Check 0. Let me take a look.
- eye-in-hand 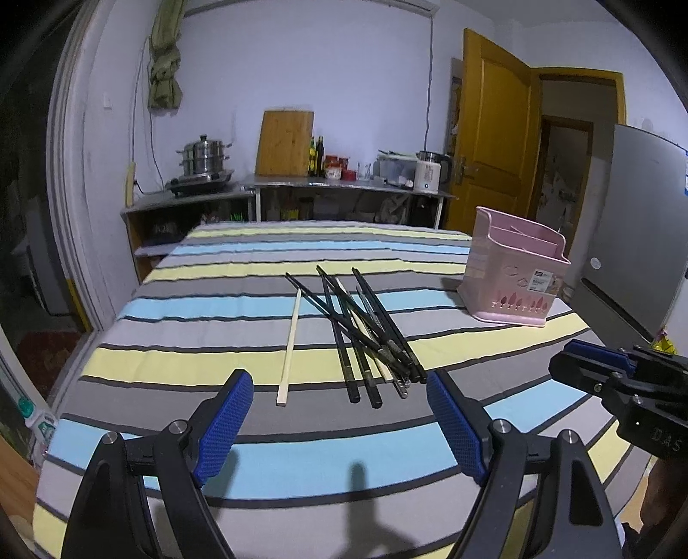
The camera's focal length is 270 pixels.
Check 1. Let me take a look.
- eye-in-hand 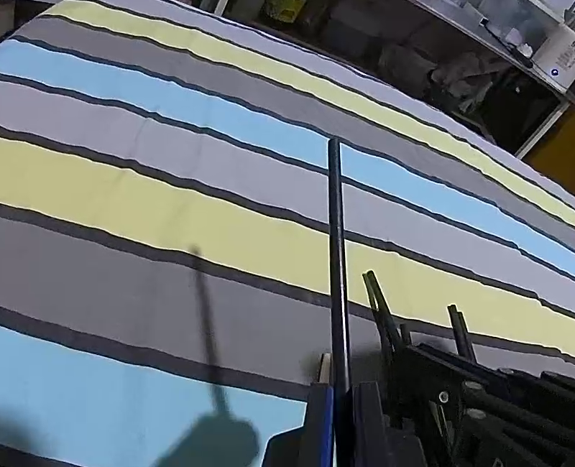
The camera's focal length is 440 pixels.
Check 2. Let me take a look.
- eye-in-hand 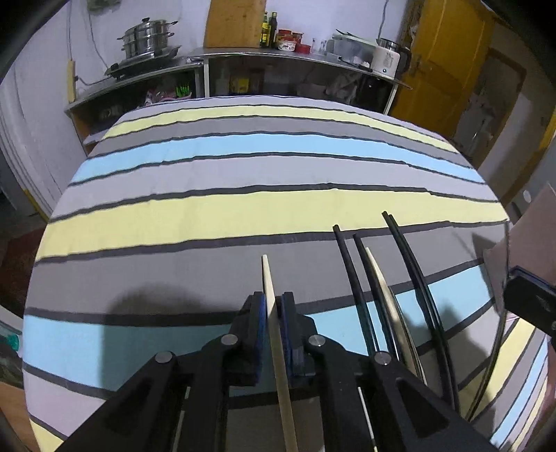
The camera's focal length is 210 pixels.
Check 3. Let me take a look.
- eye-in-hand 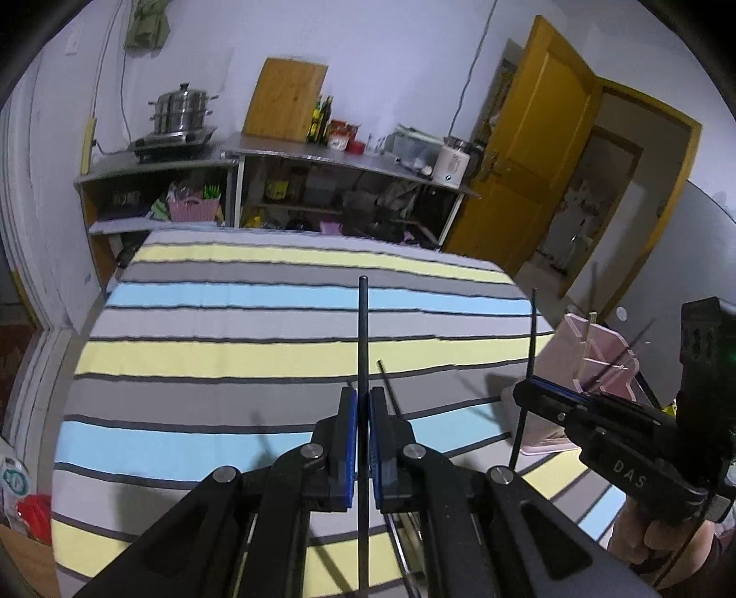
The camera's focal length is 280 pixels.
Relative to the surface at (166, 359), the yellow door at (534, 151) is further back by 95.6 centimeters.
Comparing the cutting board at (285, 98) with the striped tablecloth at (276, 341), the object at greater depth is the cutting board.
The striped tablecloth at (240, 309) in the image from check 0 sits 30.6 centimeters from the camera.
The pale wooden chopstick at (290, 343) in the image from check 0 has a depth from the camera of 26.2 centimeters.
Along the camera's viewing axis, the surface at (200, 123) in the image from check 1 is 27.4 centimeters out.
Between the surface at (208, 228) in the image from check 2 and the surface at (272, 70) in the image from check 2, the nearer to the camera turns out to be the surface at (208, 228) in the image from check 2.
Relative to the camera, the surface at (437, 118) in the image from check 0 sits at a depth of 147.9 centimeters.
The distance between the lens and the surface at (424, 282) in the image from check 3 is 47.2 centimeters.
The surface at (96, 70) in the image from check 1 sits 27.0 centimeters from the camera.
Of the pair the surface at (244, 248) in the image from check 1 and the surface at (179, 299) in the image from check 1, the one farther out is the surface at (244, 248) in the image from check 1.
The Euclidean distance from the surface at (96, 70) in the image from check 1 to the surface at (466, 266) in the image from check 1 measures 28.9 centimeters.
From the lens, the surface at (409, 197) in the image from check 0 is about 155.6 centimeters away.
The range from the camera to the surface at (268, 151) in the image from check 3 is 88.2 centimeters.
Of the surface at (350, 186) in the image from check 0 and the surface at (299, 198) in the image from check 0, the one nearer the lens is the surface at (350, 186) in the image from check 0.
